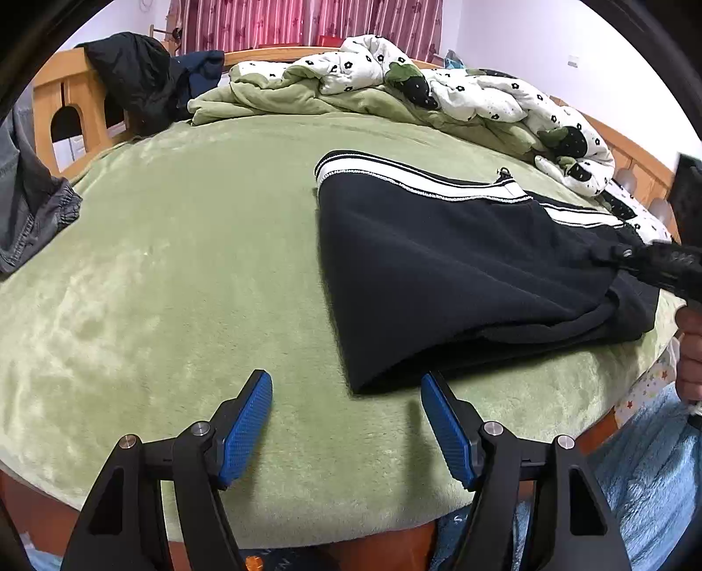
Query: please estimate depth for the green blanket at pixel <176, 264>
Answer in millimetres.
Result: Approximately 182 millimetres.
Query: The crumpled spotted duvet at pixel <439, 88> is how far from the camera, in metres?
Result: Maybe 0.591 metres.
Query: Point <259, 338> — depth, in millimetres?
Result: Close to 148 millimetres.
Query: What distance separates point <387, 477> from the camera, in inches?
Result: 4.2 inches, roughly.
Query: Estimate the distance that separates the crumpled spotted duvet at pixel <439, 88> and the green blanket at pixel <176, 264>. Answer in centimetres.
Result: Approximately 85.7 centimetres.
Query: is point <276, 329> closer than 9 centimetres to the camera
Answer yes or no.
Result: no
